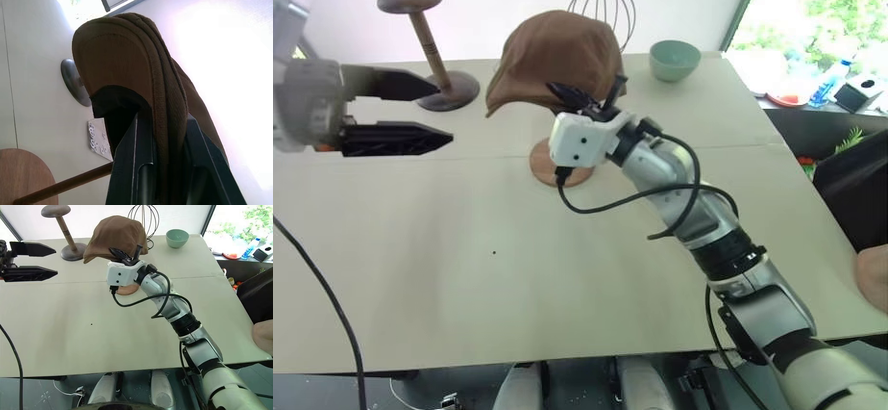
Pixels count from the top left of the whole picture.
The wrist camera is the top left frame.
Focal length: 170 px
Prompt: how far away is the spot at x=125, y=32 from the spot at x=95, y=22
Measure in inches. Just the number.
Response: 1.1

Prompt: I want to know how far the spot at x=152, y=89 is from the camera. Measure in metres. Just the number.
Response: 0.067

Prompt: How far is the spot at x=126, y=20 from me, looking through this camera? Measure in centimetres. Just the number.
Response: 8.0

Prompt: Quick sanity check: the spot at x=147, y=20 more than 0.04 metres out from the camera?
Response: Yes

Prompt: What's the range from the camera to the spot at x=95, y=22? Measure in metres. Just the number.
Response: 0.097

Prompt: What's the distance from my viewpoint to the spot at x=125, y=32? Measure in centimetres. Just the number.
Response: 8.1

